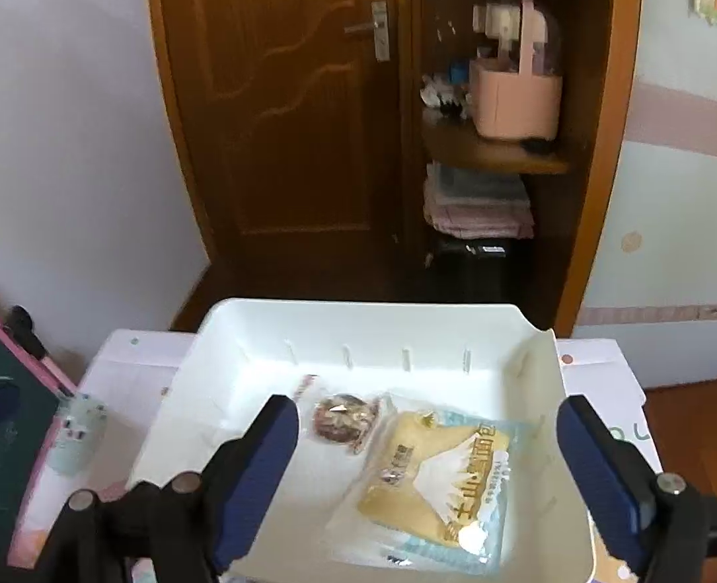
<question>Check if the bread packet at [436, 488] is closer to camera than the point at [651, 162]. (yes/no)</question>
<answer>yes</answer>
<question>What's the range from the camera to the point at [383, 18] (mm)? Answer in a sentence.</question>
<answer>The depth of the point at [383, 18] is 1020 millimetres.</answer>
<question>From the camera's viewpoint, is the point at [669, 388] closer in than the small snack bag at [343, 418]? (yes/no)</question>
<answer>no</answer>
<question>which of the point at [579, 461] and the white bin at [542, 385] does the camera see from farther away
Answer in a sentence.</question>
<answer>In this photo, of the point at [579, 461] and the white bin at [542, 385], the more distant one is the white bin at [542, 385].</answer>
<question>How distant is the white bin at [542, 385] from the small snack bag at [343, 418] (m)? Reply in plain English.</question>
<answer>Straight-line distance, the small snack bag at [343, 418] to the white bin at [542, 385]: 0.174 metres.</answer>
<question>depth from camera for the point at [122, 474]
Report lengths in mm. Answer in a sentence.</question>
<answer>The distance between the lens and the point at [122, 474] is 341 millimetres.</answer>
